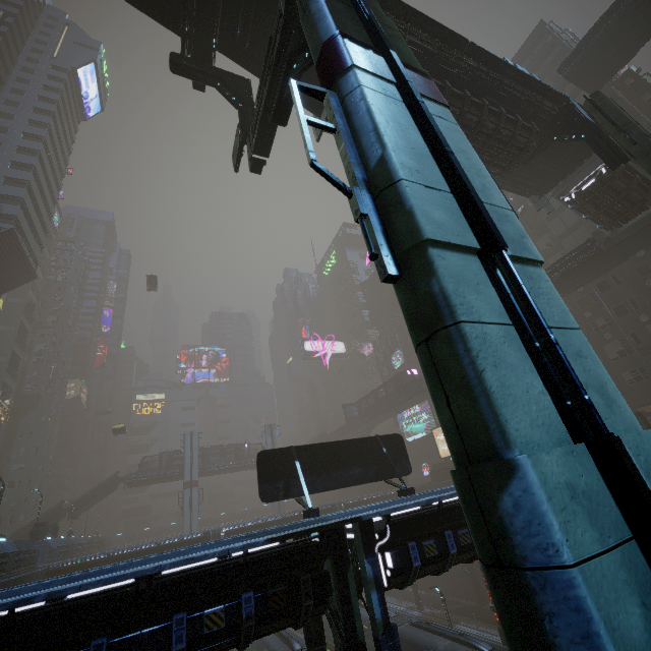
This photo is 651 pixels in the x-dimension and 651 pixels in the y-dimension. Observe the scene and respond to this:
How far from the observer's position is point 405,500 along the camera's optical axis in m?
10.9

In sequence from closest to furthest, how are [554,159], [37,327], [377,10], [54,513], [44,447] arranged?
[377,10], [554,159], [54,513], [44,447], [37,327]

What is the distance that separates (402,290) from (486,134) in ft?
62.0

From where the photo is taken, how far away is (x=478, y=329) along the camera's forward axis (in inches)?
114

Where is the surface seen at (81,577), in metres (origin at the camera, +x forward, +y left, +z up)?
(7.29, 5.46, -5.64)

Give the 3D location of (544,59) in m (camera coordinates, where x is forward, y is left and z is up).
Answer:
(42.84, -28.85, 35.01)

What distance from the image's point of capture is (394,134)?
4.17 meters

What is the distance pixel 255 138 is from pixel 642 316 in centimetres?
3849

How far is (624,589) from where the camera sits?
2057 millimetres

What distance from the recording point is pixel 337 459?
15.2 meters

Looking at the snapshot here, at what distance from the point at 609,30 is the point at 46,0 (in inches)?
3410

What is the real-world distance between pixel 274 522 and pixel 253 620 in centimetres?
3108

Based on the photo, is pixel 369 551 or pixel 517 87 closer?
pixel 369 551

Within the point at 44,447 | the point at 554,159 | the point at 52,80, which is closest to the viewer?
the point at 554,159

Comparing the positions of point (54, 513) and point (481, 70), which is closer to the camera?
point (481, 70)

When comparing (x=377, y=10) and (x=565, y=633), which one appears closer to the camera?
(x=565, y=633)

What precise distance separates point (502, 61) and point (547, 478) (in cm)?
2121

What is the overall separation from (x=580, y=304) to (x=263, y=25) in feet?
134

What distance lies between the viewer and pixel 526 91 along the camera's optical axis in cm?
1731

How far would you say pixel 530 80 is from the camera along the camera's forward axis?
1730 cm

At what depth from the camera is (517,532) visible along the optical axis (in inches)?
85.6

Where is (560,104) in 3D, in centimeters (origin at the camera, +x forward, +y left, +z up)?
(1878, -1359, 1277)

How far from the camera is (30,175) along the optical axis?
40.4 meters
